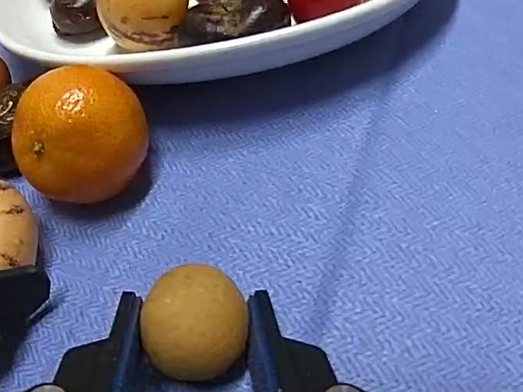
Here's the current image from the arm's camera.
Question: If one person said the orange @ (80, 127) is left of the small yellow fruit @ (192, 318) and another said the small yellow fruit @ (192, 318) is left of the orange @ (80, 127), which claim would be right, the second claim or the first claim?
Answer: the first claim

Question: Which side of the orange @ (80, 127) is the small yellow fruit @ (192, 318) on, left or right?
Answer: right

